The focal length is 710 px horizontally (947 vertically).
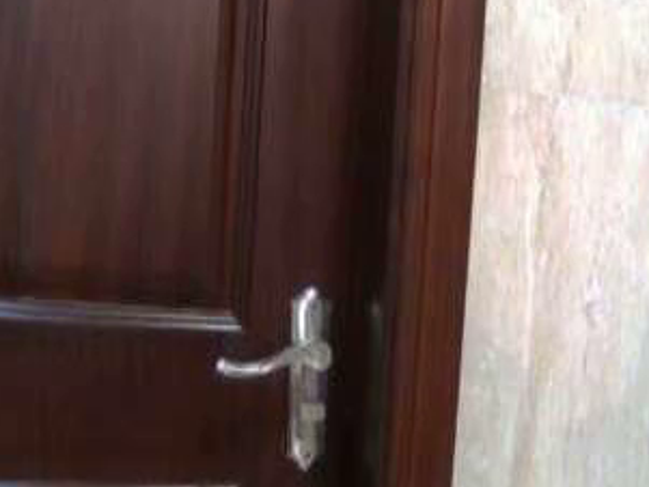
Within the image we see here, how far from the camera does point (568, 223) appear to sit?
0.766m

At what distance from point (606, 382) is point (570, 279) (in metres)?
0.098

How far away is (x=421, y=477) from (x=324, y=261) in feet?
0.698

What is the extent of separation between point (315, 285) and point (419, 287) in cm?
14.4

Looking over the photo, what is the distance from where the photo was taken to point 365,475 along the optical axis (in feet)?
2.484

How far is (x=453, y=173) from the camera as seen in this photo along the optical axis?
70.4cm

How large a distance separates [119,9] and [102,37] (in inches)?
1.14

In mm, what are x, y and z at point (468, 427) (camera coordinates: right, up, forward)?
(152, -146, 745)

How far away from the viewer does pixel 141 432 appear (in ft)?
2.510

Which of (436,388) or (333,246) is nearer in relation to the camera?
(436,388)

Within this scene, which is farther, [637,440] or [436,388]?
[637,440]

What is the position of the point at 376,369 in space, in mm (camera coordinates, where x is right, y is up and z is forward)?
(54, -100, 746)

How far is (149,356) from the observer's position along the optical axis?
2.505ft

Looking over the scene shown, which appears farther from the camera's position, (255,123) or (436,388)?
(255,123)

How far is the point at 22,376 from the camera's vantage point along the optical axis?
733mm

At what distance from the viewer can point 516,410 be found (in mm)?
757

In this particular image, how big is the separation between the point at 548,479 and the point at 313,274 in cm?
30.8

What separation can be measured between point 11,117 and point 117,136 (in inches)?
4.25

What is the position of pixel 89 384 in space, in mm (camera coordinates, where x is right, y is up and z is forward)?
(-254, -114, 751)

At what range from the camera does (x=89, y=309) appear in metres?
0.747

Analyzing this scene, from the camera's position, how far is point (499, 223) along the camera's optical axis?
0.747m
